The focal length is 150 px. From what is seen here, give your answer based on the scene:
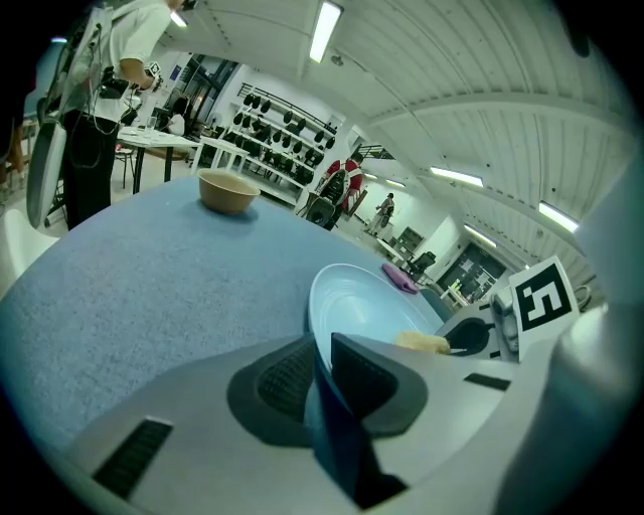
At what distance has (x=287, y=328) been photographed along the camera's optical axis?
0.139 meters

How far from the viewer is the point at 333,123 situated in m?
6.534

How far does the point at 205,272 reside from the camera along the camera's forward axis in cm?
13.3

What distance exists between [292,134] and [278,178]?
1632mm

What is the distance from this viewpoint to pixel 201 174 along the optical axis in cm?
19.7

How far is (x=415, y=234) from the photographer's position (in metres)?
4.150

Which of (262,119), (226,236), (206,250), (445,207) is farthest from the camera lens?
(445,207)

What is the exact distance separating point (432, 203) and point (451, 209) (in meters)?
0.604

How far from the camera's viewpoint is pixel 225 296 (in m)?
0.128

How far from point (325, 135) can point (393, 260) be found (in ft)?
12.392

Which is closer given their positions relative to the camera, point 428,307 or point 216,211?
point 216,211

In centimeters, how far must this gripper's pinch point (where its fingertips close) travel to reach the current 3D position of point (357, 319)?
10.6

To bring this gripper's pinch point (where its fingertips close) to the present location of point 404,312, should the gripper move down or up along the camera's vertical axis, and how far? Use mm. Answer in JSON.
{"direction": "down", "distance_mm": 50}

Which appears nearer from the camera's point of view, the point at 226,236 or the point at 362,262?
the point at 226,236

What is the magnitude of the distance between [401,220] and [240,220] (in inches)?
203.73

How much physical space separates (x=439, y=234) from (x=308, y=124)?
4.411 metres

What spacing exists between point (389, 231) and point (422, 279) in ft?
6.473

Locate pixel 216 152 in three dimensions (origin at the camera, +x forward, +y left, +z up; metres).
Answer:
(2.018, 1.792, 1.802)

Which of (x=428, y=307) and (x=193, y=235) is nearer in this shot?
(x=193, y=235)

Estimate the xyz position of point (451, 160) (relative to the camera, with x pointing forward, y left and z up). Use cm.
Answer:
(217.2, -257.3, 191.6)

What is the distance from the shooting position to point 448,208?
346.3cm

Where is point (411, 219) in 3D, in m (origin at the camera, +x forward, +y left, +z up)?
(4.294, -2.796, 1.161)

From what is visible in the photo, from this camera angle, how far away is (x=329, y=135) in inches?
97.67

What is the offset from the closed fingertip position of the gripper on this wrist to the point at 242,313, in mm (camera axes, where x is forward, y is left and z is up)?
(15, 80, 2)

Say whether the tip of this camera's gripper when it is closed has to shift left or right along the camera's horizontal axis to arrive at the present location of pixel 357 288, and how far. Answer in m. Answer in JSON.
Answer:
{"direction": "right", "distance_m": 0.054}

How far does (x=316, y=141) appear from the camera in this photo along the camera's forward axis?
254.1cm

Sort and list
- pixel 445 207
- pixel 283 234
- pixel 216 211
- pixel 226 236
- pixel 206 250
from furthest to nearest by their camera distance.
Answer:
pixel 445 207, pixel 283 234, pixel 216 211, pixel 226 236, pixel 206 250
